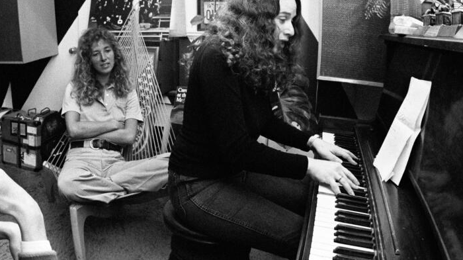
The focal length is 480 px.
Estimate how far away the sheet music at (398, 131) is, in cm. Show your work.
Endpoints: (423, 79), (382, 181)
Actual size ≈ 37.0 cm
Size in pixels = √((423 - 382)² + (181 - 79)²) = 110 px
Depth = focal length · actual size / size in pixels = 480 · 37.0 / 110 = 161.5 cm
